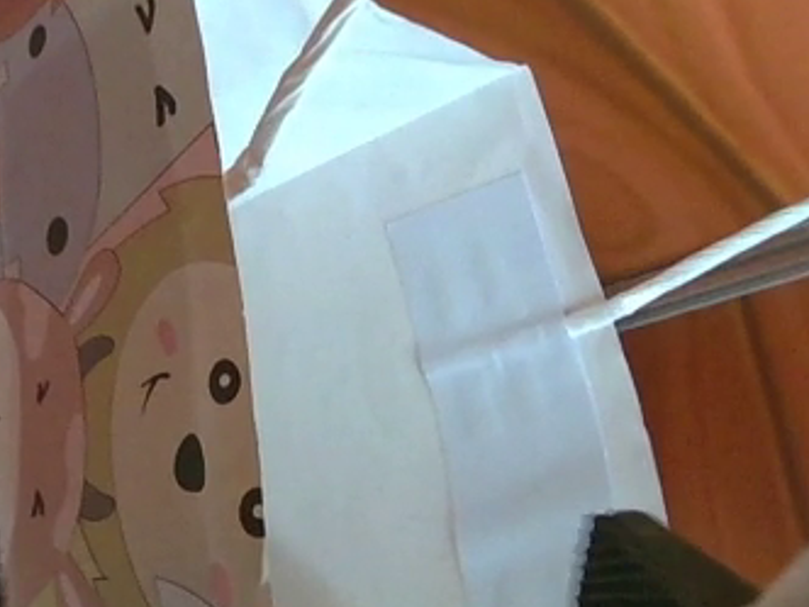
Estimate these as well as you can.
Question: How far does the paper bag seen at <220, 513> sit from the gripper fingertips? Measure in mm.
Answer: 19 mm

